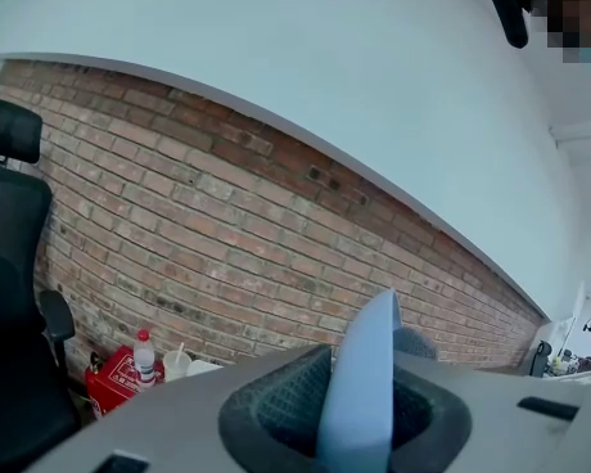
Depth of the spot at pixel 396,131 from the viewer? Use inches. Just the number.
19.7
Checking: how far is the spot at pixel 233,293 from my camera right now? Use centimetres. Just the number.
64.7
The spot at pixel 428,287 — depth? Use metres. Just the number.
0.749
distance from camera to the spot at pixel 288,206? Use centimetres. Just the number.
64.5
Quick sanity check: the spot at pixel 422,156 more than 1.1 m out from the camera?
No
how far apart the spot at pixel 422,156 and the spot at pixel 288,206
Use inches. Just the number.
18.4
